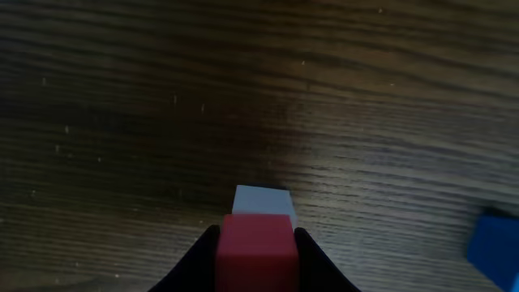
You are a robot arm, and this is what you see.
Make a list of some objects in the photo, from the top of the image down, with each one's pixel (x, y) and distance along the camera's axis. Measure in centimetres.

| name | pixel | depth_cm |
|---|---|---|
| white cube | [248, 199] | 11.9 |
| blue cube | [493, 249] | 12.2 |

